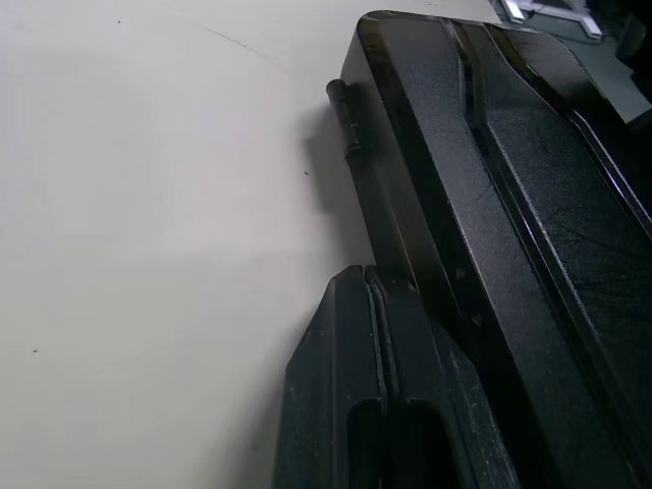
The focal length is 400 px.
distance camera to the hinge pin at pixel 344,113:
4.6 inches
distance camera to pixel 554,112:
4.4 inches
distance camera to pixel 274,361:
3.6 inches
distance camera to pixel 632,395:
2.8 inches
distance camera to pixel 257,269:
4.1 inches
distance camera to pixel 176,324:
3.6 inches
